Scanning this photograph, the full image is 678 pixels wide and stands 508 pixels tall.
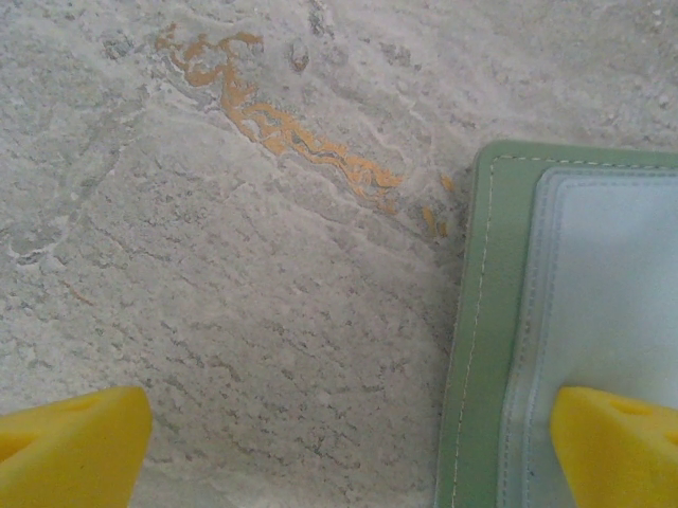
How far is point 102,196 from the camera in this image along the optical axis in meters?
0.107

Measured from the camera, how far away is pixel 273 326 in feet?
0.339

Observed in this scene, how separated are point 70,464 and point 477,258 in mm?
84

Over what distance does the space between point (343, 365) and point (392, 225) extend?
0.118ft

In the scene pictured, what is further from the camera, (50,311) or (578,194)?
(50,311)

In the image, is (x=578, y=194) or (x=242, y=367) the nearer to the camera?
(x=578, y=194)

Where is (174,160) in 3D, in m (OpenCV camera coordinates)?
(-0.043, -0.024, 0.105)

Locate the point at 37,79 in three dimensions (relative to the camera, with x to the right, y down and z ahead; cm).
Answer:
(-8.1, -4.6, 10.8)

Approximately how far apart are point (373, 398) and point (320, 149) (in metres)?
0.062

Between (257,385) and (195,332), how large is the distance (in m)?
0.021

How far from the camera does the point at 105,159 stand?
10.7cm

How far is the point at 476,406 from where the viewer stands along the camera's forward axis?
0.302 ft

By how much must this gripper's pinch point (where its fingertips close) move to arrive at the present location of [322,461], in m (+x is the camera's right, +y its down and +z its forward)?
(-0.007, 0.017, 0.010)

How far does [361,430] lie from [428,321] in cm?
3.2

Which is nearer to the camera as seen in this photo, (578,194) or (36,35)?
(578,194)

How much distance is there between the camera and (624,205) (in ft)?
0.275

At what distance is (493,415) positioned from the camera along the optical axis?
9.2 centimetres

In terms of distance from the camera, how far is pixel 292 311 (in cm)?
10.3

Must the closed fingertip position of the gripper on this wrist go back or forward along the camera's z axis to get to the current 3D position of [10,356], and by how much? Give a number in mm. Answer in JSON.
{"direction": "forward", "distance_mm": 18}

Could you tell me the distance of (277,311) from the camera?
0.103 metres

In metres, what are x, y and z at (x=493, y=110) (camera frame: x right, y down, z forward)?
(0.035, -0.034, 0.097)

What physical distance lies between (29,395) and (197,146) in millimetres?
81

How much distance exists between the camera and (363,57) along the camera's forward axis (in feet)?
0.326

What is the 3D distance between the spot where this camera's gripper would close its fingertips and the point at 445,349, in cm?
2.7

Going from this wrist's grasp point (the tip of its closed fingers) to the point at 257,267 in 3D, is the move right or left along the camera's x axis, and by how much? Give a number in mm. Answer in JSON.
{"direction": "left", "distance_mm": 23}
